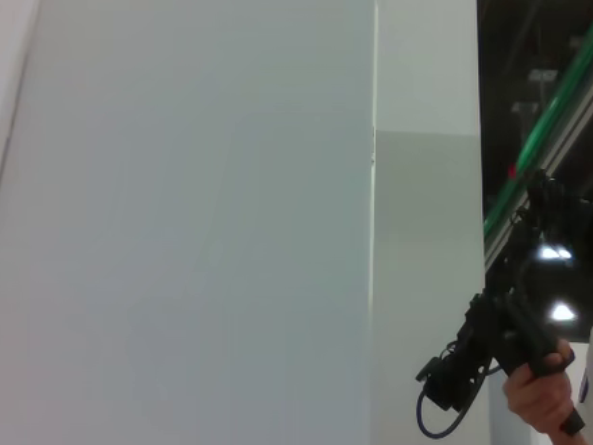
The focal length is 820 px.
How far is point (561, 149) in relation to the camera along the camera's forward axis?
473.0cm

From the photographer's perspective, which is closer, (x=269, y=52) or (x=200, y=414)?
(x=200, y=414)

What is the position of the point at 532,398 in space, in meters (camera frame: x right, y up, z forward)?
(0.270, -0.201, 0.934)

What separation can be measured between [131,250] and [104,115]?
0.512 feet

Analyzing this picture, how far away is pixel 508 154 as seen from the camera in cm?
613.1

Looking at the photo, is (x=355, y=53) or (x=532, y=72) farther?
(x=532, y=72)

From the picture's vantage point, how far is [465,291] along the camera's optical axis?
6.633 ft

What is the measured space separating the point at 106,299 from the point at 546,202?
2.749 feet

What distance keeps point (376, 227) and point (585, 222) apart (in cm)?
78.4

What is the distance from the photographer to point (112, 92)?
89.0 centimetres

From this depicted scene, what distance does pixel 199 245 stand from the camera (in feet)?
2.71

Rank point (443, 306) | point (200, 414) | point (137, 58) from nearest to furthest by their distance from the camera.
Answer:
point (200, 414) < point (137, 58) < point (443, 306)

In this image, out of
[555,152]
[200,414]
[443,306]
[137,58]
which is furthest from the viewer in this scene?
[555,152]

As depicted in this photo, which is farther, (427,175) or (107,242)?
(427,175)

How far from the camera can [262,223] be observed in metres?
0.84

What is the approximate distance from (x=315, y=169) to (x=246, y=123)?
0.297 feet

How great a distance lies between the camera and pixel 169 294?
808mm

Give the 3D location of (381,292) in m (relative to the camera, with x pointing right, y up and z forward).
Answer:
(0.211, -0.175, 2.036)

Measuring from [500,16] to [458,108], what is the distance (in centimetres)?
290.1

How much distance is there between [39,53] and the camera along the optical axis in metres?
0.91

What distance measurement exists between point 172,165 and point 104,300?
0.15 m

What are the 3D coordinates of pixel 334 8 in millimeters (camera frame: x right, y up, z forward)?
(44, 249, 953)

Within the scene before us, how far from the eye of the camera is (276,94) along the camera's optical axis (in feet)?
2.96
